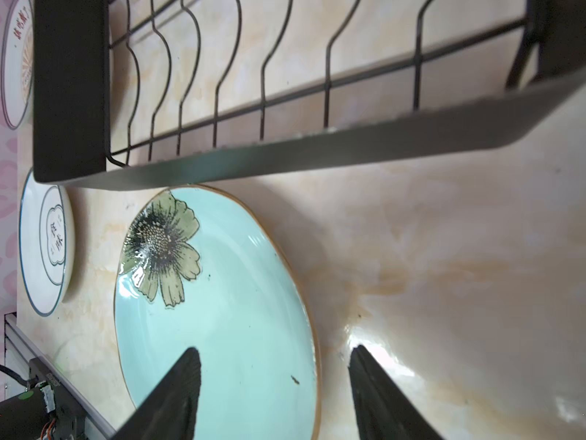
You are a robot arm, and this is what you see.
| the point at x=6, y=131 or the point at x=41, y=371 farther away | the point at x=6, y=131 |
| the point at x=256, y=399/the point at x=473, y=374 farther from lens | the point at x=256, y=399 |
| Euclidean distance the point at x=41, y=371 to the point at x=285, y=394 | 18.1 inches |
